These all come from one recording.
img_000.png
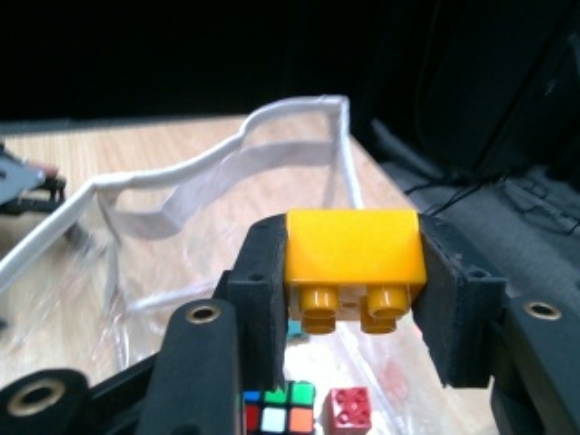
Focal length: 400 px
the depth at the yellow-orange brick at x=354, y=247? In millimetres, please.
Roughly 88 mm.
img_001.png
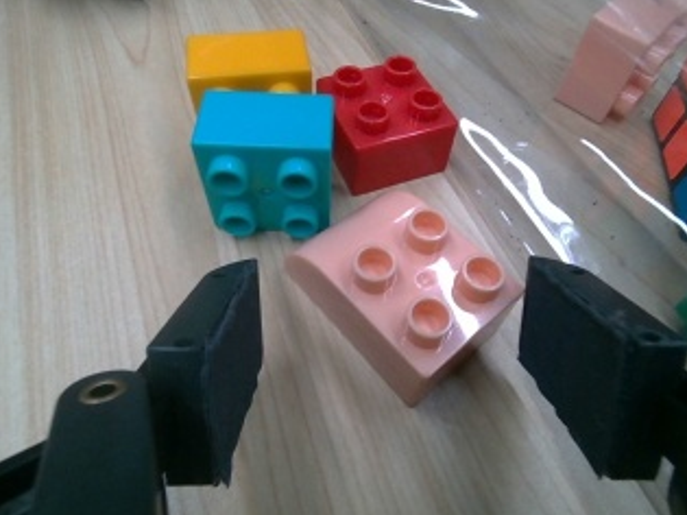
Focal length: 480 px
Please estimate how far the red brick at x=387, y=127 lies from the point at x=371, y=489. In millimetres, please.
Roughly 88 mm in a straight line.
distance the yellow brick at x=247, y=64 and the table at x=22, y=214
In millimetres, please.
Best guess: 75 mm.
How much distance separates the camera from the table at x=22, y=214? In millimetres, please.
Roughly 131 mm.
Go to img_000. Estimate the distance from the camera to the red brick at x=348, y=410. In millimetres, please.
Depth: 308 mm.
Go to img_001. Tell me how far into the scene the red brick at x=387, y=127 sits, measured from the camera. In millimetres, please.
Close to 126 mm.
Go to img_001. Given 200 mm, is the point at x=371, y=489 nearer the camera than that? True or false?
true
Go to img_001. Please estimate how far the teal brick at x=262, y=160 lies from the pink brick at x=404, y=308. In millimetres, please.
Around 46 mm.
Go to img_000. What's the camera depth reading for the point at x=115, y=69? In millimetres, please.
I'd say 1132 mm.
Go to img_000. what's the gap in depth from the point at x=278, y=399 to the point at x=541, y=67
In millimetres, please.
985 mm behind.
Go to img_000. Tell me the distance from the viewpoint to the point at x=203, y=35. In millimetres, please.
It's 1198 mm away.
